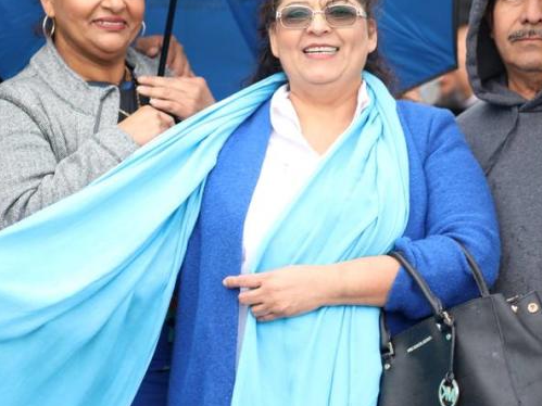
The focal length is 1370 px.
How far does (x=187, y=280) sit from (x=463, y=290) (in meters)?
0.77

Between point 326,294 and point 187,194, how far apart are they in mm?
498

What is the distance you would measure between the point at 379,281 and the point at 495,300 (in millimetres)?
312

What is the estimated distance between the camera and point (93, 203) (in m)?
3.74

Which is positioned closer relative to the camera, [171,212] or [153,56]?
[171,212]

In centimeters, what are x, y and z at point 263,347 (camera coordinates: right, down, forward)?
(-2, 39, 367)

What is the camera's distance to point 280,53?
392 centimetres

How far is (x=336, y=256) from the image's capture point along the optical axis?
3688 millimetres

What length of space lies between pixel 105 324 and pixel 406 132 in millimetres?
1011

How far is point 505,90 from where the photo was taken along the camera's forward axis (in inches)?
173

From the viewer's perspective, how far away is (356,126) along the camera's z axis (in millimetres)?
3859

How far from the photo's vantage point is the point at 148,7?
187 inches

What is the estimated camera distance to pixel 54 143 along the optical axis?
401 cm

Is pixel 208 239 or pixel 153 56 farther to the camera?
pixel 153 56

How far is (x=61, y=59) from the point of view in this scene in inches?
164

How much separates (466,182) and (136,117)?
3.23 feet

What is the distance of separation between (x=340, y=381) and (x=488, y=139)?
1.09 m

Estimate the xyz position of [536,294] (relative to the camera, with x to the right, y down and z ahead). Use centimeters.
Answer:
(69, 24, 356)

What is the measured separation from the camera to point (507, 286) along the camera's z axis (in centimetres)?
403

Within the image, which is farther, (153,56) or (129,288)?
(153,56)

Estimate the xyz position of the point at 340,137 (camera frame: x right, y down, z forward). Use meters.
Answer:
(0.19, -0.18, 3.84)
